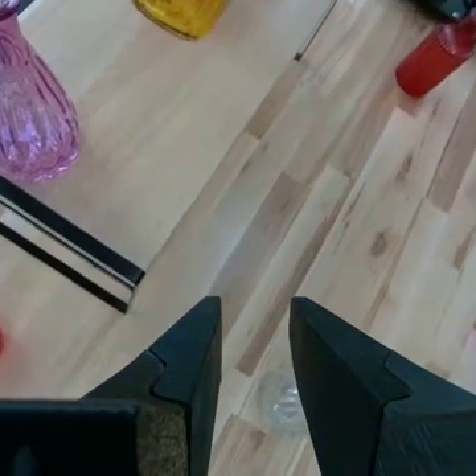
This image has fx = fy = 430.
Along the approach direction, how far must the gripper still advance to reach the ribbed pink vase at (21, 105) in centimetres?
~16.6 centimeters
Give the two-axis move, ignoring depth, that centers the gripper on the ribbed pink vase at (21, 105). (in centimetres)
12.8 centimeters to the left / 4.6 centimeters up
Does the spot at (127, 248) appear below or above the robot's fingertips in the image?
above
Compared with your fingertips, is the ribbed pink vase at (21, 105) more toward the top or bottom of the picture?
top
